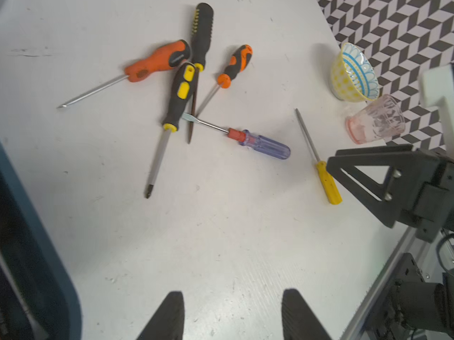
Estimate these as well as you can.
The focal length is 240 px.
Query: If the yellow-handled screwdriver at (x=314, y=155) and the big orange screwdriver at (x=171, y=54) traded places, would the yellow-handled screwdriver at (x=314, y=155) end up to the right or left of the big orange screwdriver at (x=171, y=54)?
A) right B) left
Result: B)
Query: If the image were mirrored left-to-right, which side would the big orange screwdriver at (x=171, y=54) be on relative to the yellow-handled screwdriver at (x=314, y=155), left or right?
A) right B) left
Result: A)
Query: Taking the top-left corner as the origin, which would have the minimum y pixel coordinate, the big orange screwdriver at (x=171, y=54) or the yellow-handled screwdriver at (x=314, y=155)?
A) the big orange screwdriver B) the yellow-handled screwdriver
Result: A)
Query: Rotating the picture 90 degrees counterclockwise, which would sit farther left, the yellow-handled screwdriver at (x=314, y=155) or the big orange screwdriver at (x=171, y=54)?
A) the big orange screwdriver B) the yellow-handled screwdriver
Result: A)
